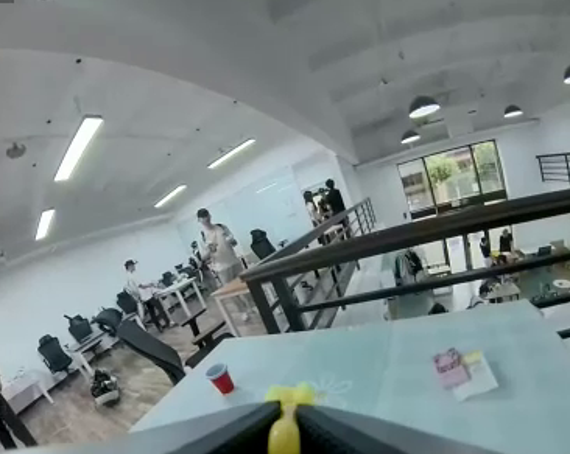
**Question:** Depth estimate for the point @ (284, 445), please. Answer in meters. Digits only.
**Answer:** 0.07

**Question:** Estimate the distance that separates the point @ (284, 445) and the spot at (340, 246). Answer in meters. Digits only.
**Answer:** 0.83

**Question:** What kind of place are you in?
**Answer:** An open office with an upper level.

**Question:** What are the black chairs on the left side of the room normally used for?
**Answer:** Sitting at a desk.

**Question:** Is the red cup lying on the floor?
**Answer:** No, it's on the table.

